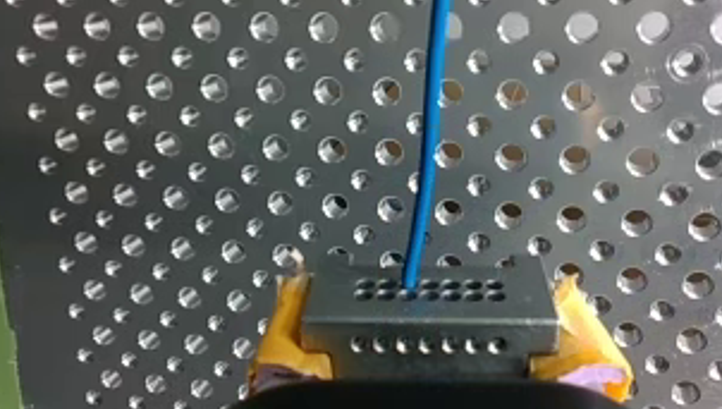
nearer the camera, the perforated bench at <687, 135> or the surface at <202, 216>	The perforated bench at <687, 135>.
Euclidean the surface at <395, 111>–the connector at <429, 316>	130 mm.
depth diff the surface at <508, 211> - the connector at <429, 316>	128 mm.
